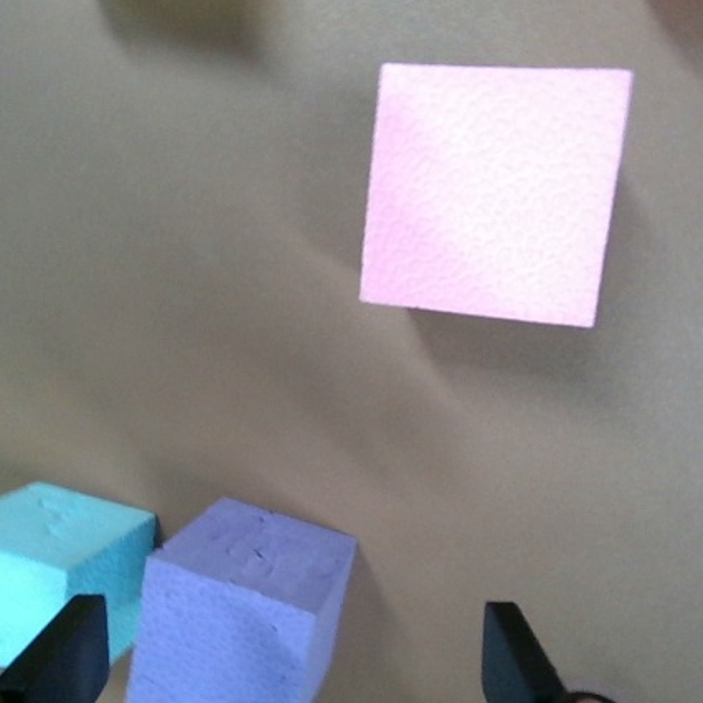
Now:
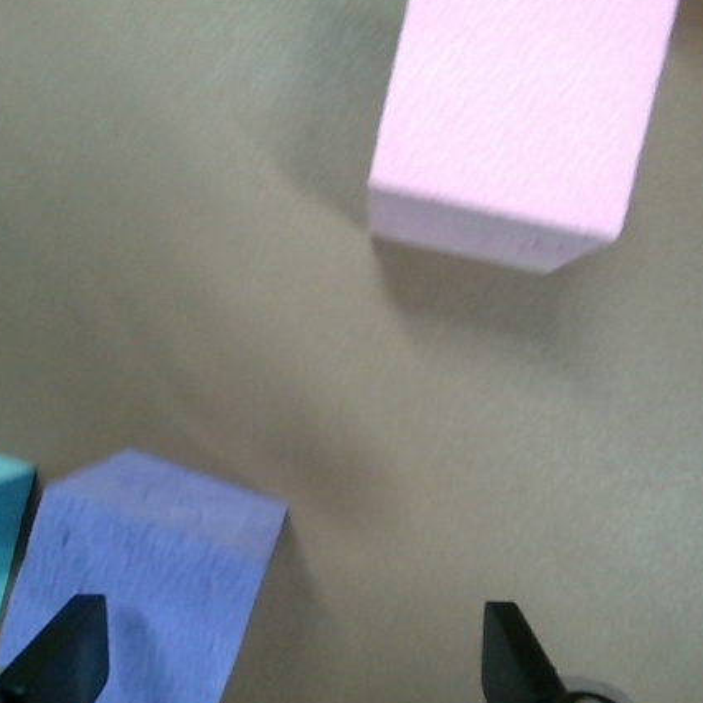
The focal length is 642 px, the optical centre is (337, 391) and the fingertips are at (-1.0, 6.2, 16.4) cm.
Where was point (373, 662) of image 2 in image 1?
[445, 667]
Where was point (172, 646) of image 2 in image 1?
[254, 674]
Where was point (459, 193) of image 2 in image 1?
[440, 300]
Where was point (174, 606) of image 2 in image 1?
[251, 644]
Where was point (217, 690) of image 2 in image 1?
out of view
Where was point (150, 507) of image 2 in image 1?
[230, 564]
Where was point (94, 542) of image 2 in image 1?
[187, 595]
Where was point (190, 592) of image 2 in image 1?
[262, 634]
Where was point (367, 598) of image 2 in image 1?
[434, 613]
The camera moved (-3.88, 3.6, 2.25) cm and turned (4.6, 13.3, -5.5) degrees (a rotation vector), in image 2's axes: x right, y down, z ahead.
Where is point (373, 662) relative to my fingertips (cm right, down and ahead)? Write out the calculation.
Match in image 1: (445, 667)
Lens distortion: small
Without the rotation = (445, 667) rotated by (-4.6, -13.3, 5.5) degrees = (266, 730)
Parallax in x = 266 - 373 = -107 px
Pixels from centre = 266 - 337 = -71 px
Depth = (focal length * move right - pixels from centre * move ahead) / parallax = (642 * (-3.88) - (-71) * 2.25) / (-107) = (-2490.96 - (-159.75)) / (-107) = -2331.21 / (-107) = 21.8 cm
Right of the camera = (x - centre x) * depth / focal length = (373 - 337) * 21.8 / 642 = 1.2 cm
Down from the camera = (y - centre y) * depth / focal length = (662 - 391) * 21.8 / 642 = 9.2 cm
From the fingertips = (right, down, depth) - fingertips = (1.2, 9.2, 21.8) - (-1.0, 6.2, 16.4) = (2.2, 3.0, 5.4) cm
Between the fingers? no
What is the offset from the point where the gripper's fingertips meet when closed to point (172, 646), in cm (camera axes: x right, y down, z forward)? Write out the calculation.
Match in image 1: (254, 674)
Lens distortion: small
Without the rotation = (254, 674) rotated by (-4.6, -13.3, 5.5) degrees = (55, 742)
Parallax in x = 55 - 172 = -117 px
Pixels from centre = 55 - 337 = -282 px
Depth = (focal length * move right - pixels from centre * move ahead) / parallax = (642 * (-3.88) - (-282) * 2.25) / (-117) = (-2490.96 - (-634.5)) / (-117) = -1856.46 / (-117) = 15.9 cm
Right of the camera = (x - centre x) * depth / focal length = (172 - 337) * 15.9 / 642 = -4.1 cm
Down from the camera = (y - centre y) * depth / focal length = (646 - 391) * 15.9 / 642 = 6.3 cm
From the fingertips = (right, down, depth) - fingertips = (-4.1, 6.3, 15.9) - (-1.0, 6.2, 16.4) = (-3.1, 0.1, -0.5) cm
Between the fingers? maybe
